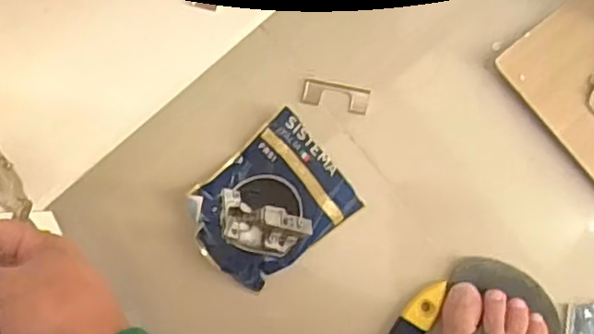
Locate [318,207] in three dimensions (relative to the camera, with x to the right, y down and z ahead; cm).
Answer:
(2.0, 3.7, 58.5)

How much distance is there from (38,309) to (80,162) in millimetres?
245

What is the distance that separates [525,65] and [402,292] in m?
0.241

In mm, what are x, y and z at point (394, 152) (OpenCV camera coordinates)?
(94, -14, 611)

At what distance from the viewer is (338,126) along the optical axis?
1.998 feet

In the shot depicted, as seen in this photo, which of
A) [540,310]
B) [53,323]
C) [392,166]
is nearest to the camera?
[53,323]

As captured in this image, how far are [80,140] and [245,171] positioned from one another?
0.511ft

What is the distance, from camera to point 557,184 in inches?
22.19

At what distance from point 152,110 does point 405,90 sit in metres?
0.238

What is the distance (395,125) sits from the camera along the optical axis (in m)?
0.608

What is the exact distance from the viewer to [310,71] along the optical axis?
1.998ft

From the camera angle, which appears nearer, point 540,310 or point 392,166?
point 540,310

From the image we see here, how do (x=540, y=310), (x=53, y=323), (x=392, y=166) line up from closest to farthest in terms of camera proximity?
(x=53, y=323)
(x=540, y=310)
(x=392, y=166)

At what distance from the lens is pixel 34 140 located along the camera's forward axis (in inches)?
22.94

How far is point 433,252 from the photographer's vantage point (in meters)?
0.609

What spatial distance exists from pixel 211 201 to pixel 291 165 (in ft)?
0.283

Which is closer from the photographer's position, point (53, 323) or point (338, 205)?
point (53, 323)

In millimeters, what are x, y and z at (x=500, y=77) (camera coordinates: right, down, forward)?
(185, -82, 575)

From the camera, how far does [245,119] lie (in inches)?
25.39

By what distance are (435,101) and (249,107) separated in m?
0.184

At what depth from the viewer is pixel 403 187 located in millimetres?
615

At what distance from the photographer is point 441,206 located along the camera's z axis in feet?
1.991
